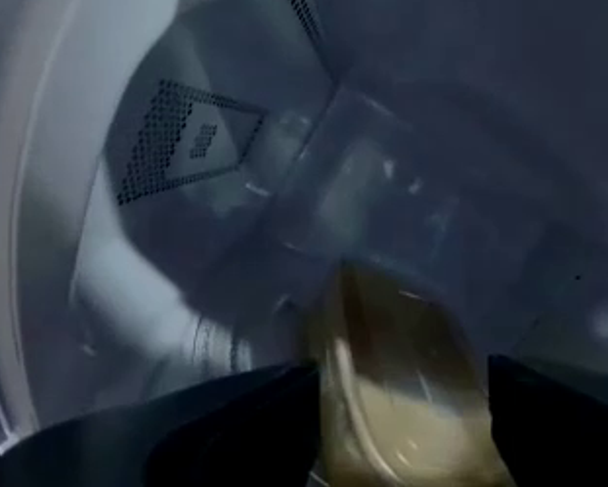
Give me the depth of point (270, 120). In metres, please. 0.233 m.
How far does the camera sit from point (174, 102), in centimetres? 12.1 cm.
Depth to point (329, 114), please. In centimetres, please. 26.7 cm.
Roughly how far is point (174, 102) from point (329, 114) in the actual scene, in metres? 0.177 m.
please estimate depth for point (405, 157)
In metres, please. 0.272 m.
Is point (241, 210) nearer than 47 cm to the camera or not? Yes.
